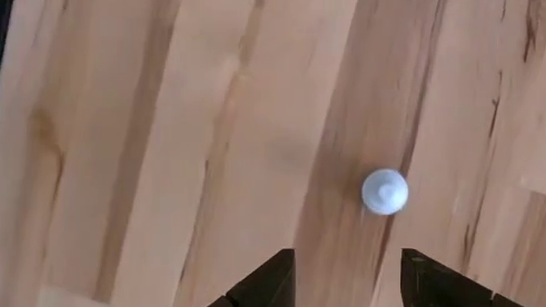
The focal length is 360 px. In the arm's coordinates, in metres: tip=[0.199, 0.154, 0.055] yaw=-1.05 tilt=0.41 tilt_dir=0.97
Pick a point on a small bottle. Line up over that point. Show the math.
Small bottle: at (384, 190)
Spot straight below the gripper: (363, 241)
Error right in the image ~ 0.010 m
Error up in the image ~ 0.023 m
Image right, in the arm's axes = (cos(yaw), sin(yaw)) = (cos(-1.05), sin(-1.05)) = (0.498, -0.867)
Image up, in the arm's axes = (-sin(yaw), cos(yaw)) = (0.867, 0.498)
Move = error right * image right + error up * image up = 0.010 * (0.498, -0.867) + 0.023 * (0.867, 0.498) = (0.025, 0.003) m
New position = tip + move = (0.199, 0.154) + (0.025, 0.003) = (0.224, 0.157) m
Length of the move = sqrt(0.025**2 + 0.003**2) = 0.025 m
Lined up to begin with (within 0.02 m)? 0.025 >= 0.02, so no
